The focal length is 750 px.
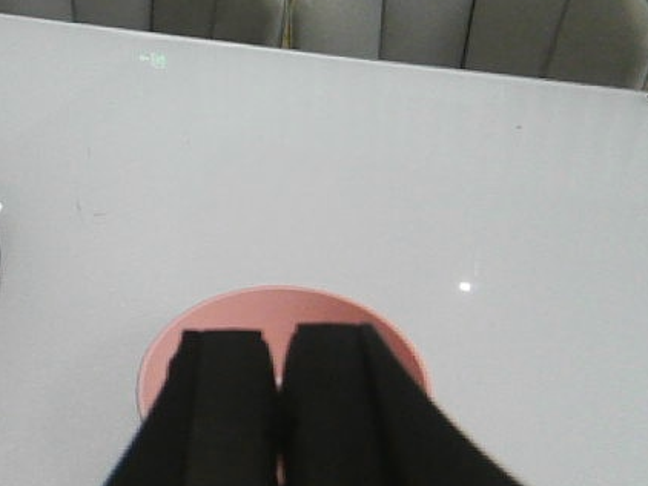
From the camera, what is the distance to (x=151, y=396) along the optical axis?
34.6 centimetres

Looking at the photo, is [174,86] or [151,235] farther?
[174,86]

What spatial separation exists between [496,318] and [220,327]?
188mm

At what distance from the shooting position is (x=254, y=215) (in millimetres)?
579

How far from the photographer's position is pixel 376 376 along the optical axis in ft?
0.32

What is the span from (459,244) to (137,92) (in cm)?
38.1

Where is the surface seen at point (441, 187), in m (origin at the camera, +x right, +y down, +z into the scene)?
(0.096, -0.046, 0.630)

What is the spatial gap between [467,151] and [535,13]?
1.493ft

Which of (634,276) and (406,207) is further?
(406,207)

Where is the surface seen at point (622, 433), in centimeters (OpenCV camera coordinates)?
(15.6, 9.9, 42.7)

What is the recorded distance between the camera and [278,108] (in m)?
0.74

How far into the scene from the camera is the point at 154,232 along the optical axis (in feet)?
1.80

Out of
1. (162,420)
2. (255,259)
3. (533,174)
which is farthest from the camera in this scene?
(533,174)

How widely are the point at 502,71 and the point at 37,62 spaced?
640 mm

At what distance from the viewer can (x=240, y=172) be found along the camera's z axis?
2.070 ft

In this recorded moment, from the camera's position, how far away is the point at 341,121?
0.72 m

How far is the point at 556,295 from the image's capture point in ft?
1.71

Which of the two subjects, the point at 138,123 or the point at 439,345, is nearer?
the point at 439,345

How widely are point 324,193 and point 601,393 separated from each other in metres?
0.25

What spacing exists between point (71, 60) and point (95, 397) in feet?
1.71

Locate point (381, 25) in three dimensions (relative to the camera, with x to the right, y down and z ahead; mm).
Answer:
(85, -319, 1097)

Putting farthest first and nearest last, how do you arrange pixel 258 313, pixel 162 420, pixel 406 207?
pixel 406 207
pixel 258 313
pixel 162 420

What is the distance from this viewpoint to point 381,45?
3.632 ft
